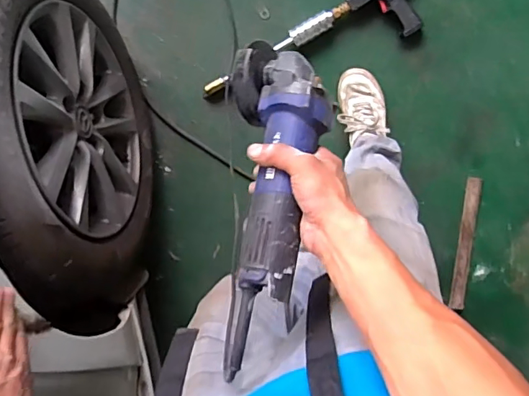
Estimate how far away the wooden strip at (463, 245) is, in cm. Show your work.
Edge pixels: (475, 177), (454, 311)
True size ≈ 33.6 cm
Size in pixels = √((475 - 454)² + (311 - 177)²) = 136 px
Focal length ≈ 480 px
Distance = focal length · true size / size in pixels = 480 · 33.6 / 136 = 118.6 cm
